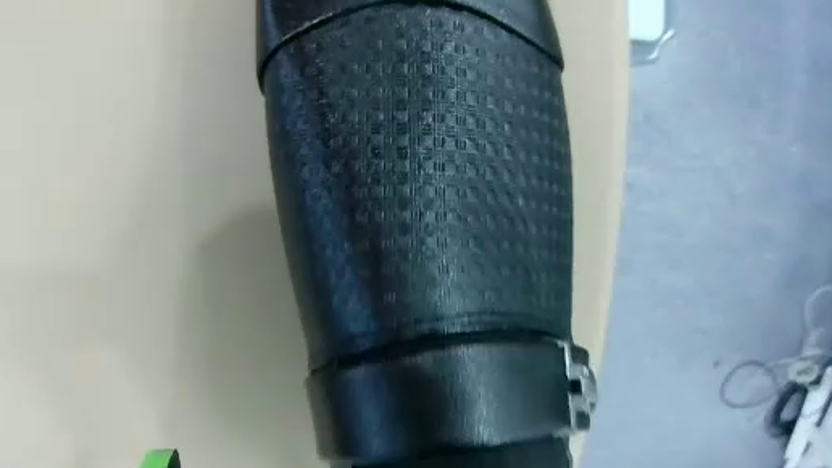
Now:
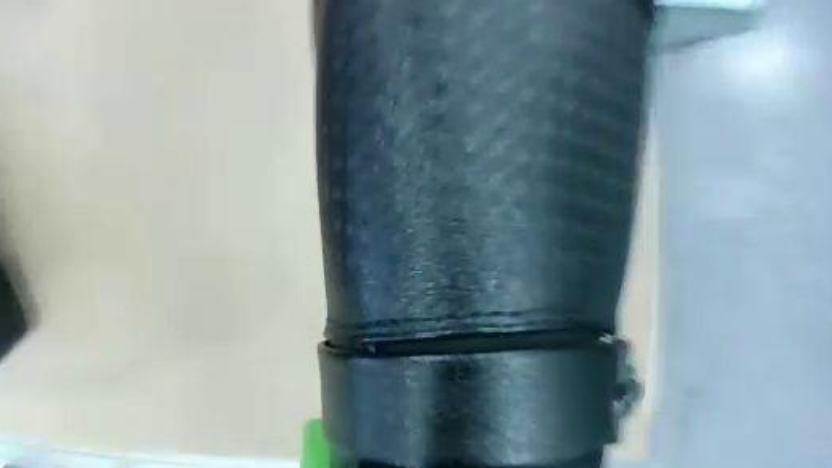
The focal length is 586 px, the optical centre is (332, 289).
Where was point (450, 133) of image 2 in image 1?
moved
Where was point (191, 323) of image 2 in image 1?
out of view
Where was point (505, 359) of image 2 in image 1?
moved
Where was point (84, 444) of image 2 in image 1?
out of view
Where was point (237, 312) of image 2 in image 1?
out of view
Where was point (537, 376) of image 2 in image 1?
moved
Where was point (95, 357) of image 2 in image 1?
out of view
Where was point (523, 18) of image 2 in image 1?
moved
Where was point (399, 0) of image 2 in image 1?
moved
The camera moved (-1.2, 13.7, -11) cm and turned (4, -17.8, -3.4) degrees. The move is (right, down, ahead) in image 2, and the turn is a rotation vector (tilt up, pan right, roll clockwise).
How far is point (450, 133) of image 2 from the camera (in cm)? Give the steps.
In image 1: it moved, so can't triangulate
Depth by eye ≈ 9.2 cm
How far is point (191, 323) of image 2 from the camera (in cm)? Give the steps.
In image 1: out of view, so can't triangulate
Depth by eye ≈ 42.9 cm
